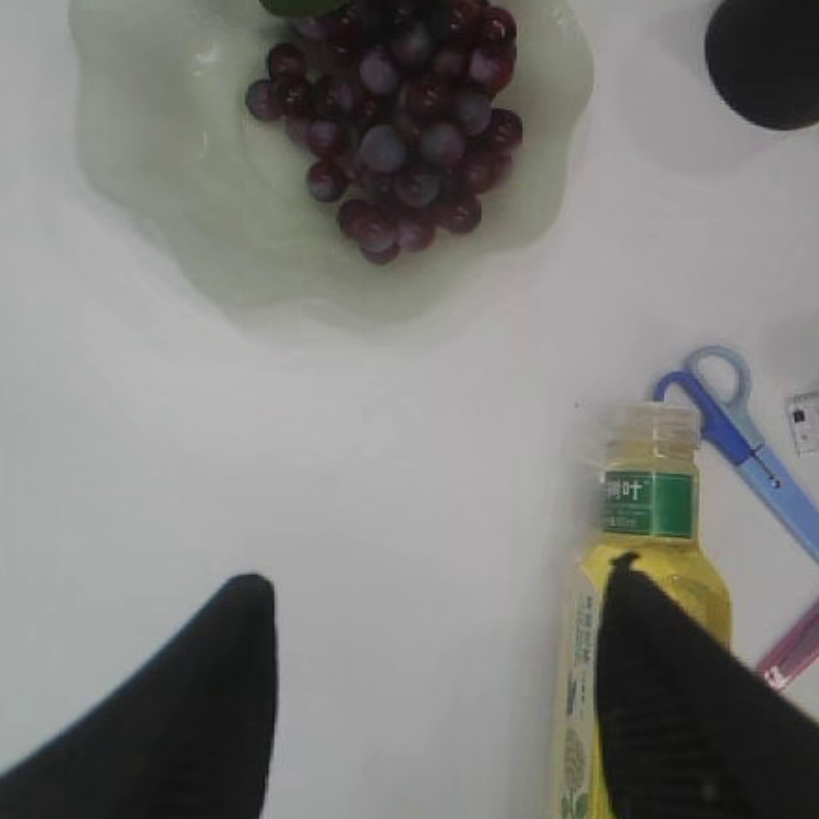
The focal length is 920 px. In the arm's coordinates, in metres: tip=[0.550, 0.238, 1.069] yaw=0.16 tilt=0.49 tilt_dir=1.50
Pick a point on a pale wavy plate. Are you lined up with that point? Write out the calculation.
Pale wavy plate: pixel (170, 146)
Going straight down, the gripper lands at: (348, 538)
Offset right in the image ≈ -0.083 m
Offset up in the image ≈ 0.175 m
Image right, in the arm's axes = (cos(yaw), sin(yaw)) = (cos(0.16), sin(0.16)) = (0.987, 0.159)
Image up, in the arm's axes = (-sin(yaw), cos(yaw)) = (-0.159, 0.987)
Move = offset right × image right + offset up × image up = -0.083 × (0.987, 0.159) + 0.175 × (-0.159, 0.987) = (-0.110, 0.160) m
New position = tip + move = (0.550, 0.238) + (-0.110, 0.160) = (0.440, 0.398) m
Length of the move = √((-0.110)² + 0.160²) = 0.194 m
Lined up (within 0.02 m)? 0.194 ≥ 0.02, so no
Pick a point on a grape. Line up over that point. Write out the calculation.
Grape: pixel (381, 152)
Going straight down, the gripper lands at: (348, 538)
Offset right in the image ≈ 0.008 m
Offset up in the image ≈ 0.159 m
Image right, in the arm's axes = (cos(yaw), sin(yaw)) = (cos(0.16), sin(0.16)) = (0.987, 0.159)
Image up, in the arm's axes = (-sin(yaw), cos(yaw)) = (-0.159, 0.987)
Move = offset right × image right + offset up × image up = 0.008 × (0.987, 0.159) + 0.159 × (-0.159, 0.987) = (-0.017, 0.158) m
New position = tip + move = (0.550, 0.238) + (-0.017, 0.158) = (0.533, 0.396) m
Length of the move = √((-0.017)² + 0.158²) = 0.159 m
Already lined up (within 0.02 m)? 0.159 ≥ 0.02, so no
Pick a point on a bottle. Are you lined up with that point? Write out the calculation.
Bottle: pixel (652, 474)
Going straight down, the gripper lands at: (348, 538)
Offset right in the image ≈ 0.128 m
Offset up in the image ≈ 0.030 m
Image right, in the arm's axes = (cos(yaw), sin(yaw)) = (cos(0.16), sin(0.16)) = (0.987, 0.159)
Image up, in the arm's axes = (-sin(yaw), cos(yaw)) = (-0.159, 0.987)
Move = offset right × image right + offset up × image up = 0.128 × (0.987, 0.159) + 0.030 × (-0.159, 0.987) = (0.122, 0.050) m
New position = tip + move = (0.550, 0.238) + (0.122, 0.050) = (0.672, 0.288) m
Length of the move = √(0.122² + 0.050²) = 0.132 m
Lined up (within 0.02 m)? 0.132 ≥ 0.02, so no
